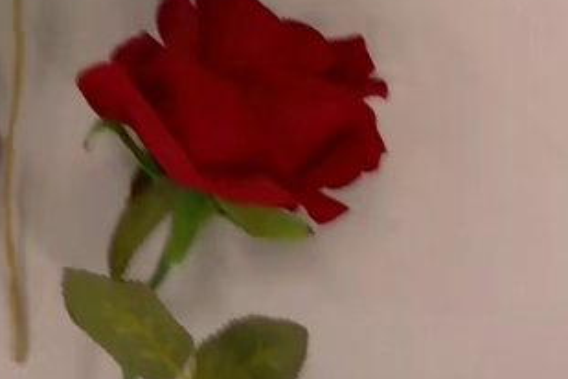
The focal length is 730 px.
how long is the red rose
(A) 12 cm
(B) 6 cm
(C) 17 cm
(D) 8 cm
D
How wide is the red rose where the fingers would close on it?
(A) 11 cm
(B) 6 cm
B
